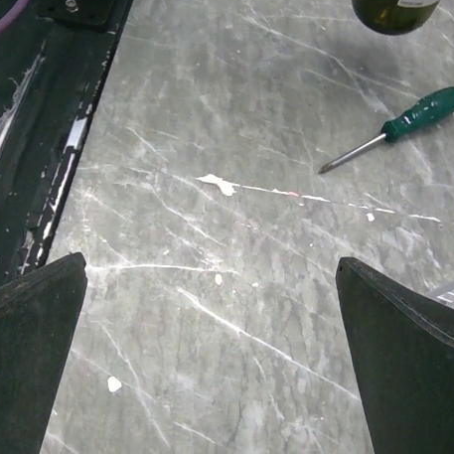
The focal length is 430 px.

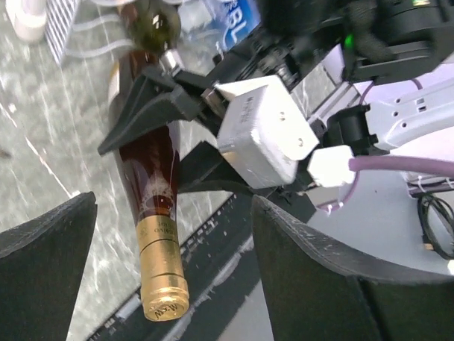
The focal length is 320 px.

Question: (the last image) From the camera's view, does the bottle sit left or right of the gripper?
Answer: left

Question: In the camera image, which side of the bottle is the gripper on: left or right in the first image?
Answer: left

